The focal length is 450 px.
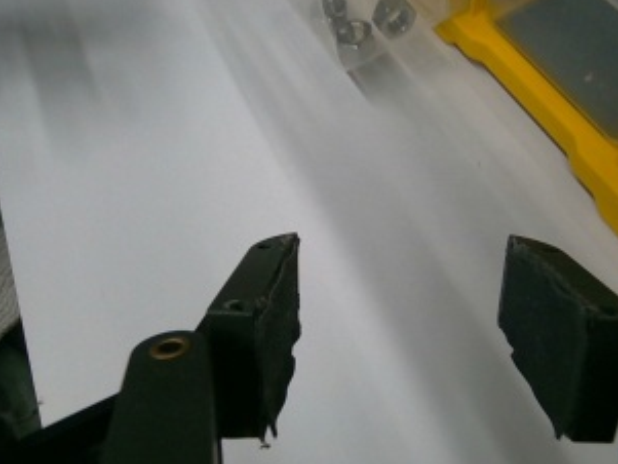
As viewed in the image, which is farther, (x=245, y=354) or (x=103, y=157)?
(x=103, y=157)

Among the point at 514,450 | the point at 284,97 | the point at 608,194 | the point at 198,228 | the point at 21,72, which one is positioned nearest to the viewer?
the point at 514,450

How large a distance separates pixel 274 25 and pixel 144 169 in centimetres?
13.5

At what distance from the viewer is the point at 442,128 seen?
0.249 m

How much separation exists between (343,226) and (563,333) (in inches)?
6.66

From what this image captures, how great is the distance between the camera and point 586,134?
0.208m

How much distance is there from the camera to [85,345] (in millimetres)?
249

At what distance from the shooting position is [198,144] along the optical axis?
0.950 ft

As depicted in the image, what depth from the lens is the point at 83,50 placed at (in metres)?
0.359

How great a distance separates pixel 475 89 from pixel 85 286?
0.829 feet

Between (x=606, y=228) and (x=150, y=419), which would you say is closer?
(x=150, y=419)

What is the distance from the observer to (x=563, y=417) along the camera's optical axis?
7.2cm

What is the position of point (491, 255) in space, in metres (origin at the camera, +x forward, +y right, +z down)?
(0.212, 0.090, 0.012)

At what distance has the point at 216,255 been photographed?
0.252 metres

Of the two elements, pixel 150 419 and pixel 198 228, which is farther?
pixel 198 228

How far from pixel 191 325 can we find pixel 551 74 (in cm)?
22.6

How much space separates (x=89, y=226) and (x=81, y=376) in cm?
8.9

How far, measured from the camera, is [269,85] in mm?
295

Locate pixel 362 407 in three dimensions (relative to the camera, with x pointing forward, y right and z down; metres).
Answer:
(0.199, 0.024, 0.079)

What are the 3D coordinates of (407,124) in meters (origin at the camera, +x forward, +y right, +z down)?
(0.256, 0.058, -0.063)

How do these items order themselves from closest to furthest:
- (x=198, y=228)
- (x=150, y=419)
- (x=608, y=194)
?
1. (x=150, y=419)
2. (x=608, y=194)
3. (x=198, y=228)

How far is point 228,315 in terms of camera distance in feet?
0.238

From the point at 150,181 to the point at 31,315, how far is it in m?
0.099
